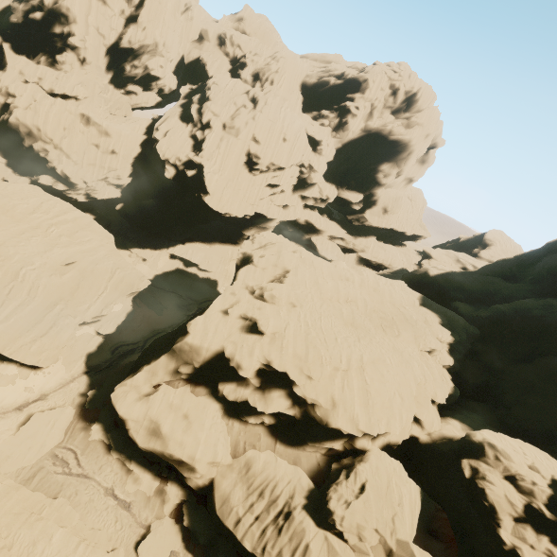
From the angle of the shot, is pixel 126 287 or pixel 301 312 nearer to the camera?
pixel 301 312

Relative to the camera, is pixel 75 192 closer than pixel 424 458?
No

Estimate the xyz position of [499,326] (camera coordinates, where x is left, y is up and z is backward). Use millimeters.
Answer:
(-25696, -5559, -35743)

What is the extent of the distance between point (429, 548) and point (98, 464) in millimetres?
29527

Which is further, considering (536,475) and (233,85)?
(233,85)

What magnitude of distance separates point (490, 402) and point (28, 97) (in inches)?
2854

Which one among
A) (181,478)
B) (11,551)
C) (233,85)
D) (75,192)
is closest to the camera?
(11,551)

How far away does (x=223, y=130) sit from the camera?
180ft

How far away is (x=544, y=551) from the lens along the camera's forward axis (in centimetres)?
1782

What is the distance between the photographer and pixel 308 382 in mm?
24449

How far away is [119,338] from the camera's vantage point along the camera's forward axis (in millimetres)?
39018

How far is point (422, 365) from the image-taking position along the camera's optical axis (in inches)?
1127

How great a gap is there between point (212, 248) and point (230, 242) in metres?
5.93

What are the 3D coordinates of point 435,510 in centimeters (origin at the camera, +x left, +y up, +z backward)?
(-1639, -2419, -3259)

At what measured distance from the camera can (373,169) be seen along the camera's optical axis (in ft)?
254

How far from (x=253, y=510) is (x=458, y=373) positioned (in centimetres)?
2506

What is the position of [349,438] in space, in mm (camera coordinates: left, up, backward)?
(-5363, -12106, -23412)

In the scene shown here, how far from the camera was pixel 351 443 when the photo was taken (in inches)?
915

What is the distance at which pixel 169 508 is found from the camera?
72.9 feet

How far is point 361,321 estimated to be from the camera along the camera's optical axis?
104 feet

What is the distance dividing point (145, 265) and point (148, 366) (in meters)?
35.2

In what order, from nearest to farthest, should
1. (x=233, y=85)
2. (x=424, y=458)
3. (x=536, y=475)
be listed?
(x=536, y=475) < (x=424, y=458) < (x=233, y=85)

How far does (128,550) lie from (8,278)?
81.4 feet
